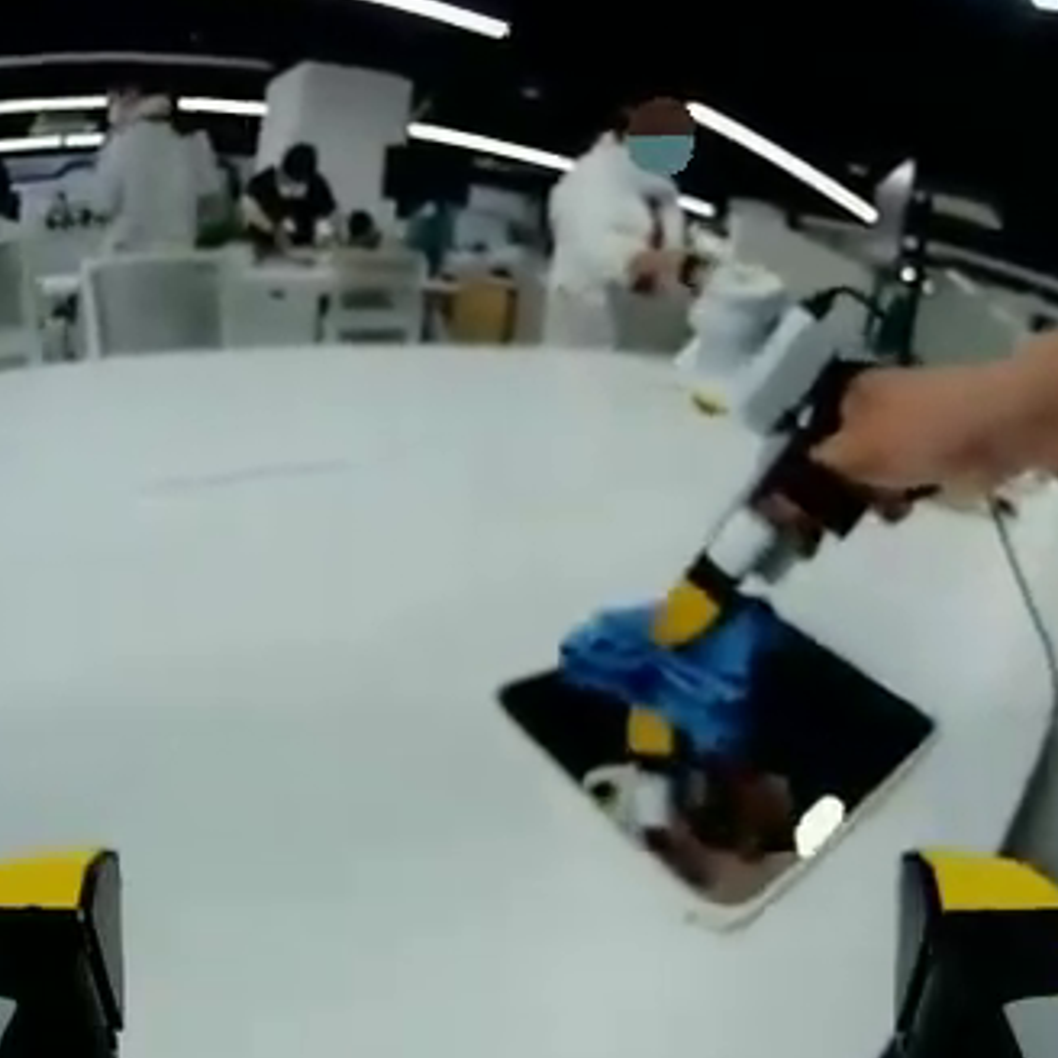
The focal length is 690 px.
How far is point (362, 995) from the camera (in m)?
0.19
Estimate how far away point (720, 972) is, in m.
0.21
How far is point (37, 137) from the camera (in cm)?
359.2
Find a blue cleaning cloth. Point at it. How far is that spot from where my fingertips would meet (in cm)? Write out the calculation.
Where the fingertips would meet: pixel (472, 814), depth ≈ 12.4 cm
Blue cleaning cloth: pixel (695, 685), depth ≈ 33.7 cm
Forward = object depth − fingertip depth = 33.7 − 12.4 = 21.3 cm
Right of the fingertips ≈ 11.0 cm
Down from the fingertips ≈ 1.9 cm
Total distance = √(forward² + right² + down²) = √(21.3² + 11.0² + 1.9²) = 24.0 cm
